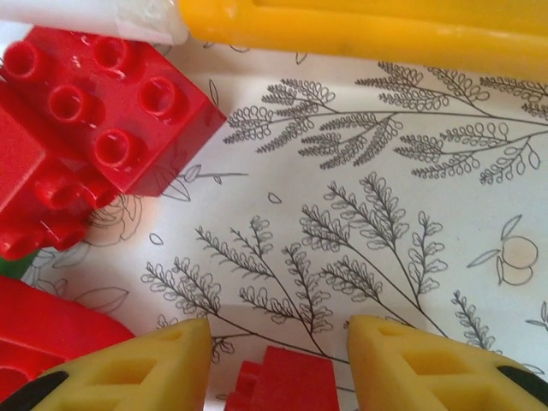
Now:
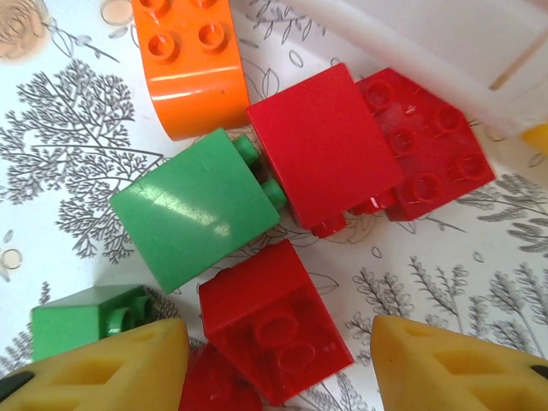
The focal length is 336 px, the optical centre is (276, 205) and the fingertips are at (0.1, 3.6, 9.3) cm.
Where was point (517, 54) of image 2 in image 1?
out of view
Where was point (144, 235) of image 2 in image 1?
out of view
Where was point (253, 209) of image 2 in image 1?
out of view
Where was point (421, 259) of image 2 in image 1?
[208, 226]
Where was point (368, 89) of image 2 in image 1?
[7, 59]
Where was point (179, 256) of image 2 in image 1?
out of view
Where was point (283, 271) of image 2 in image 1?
out of view
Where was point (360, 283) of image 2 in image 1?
[151, 281]
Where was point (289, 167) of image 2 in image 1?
out of view
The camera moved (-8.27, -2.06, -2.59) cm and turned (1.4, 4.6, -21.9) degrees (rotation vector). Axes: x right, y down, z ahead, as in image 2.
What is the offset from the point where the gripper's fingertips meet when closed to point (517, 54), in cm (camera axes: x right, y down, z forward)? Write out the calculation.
In image 1: out of view, so can't triangulate
Depth by eye ≈ 8.5 cm
Right of the camera = (x - centre x) · depth / focal length = (517 - 276) · 8.5 / 336 = 6.1 cm
Down from the camera = (y - centre y) · depth / focal length = (54 - 205) · 8.5 / 336 = -3.8 cm
From the fingertips = (right, down, depth) - fingertips = (6.1, -3.8, 8.5) - (0.1, 3.6, 9.3) = (6.0, -7.4, -0.8) cm
Between the fingers? no
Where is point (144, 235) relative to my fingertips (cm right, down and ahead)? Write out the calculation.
In image 1: out of view, so can't triangulate
Depth by eye ≈ 9.2 cm
Right of the camera = (x - centre x) · depth / focal length = (144 - 276) · 9.2 / 336 = -3.6 cm
Down from the camera = (y - centre y) · depth / focal length = (235 - 205) · 9.2 / 336 = 0.8 cm
From the fingertips = (right, down, depth) - fingertips = (-3.6, 0.8, 9.2) - (0.1, 3.6, 9.3) = (-3.7, -2.8, -0.1) cm
Between the fingers? no
